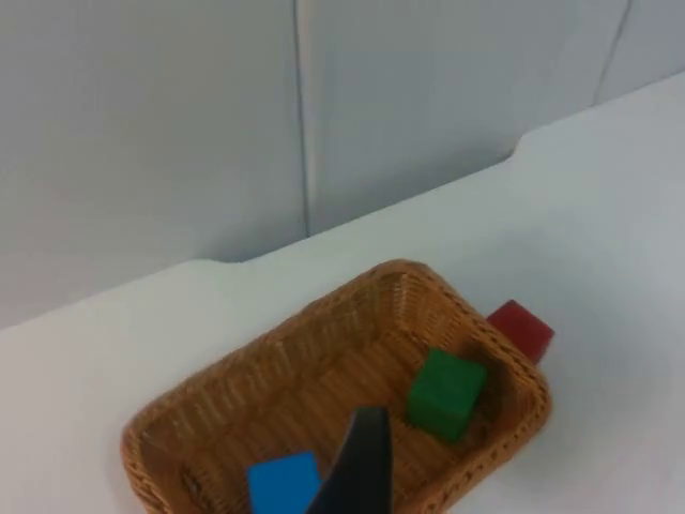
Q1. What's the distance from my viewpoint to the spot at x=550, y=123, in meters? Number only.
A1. 0.82

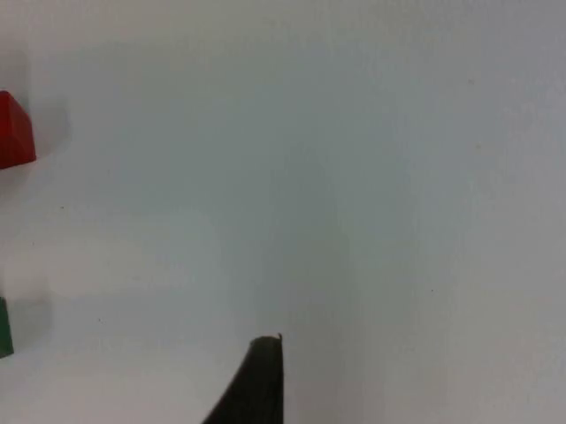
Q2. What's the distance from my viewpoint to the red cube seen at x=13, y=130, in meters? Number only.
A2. 0.47

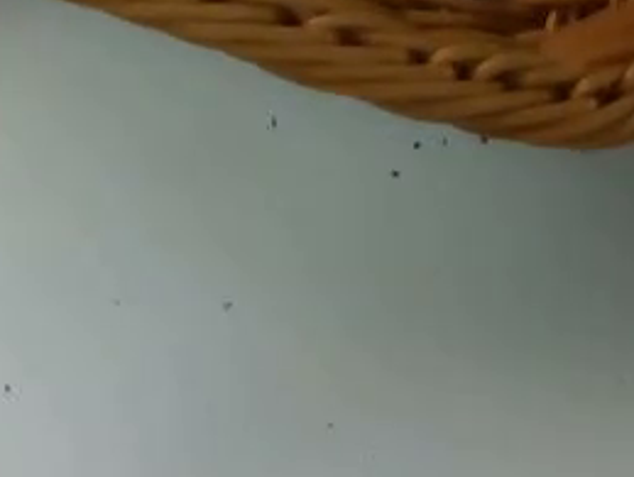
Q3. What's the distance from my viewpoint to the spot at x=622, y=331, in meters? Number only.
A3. 0.29

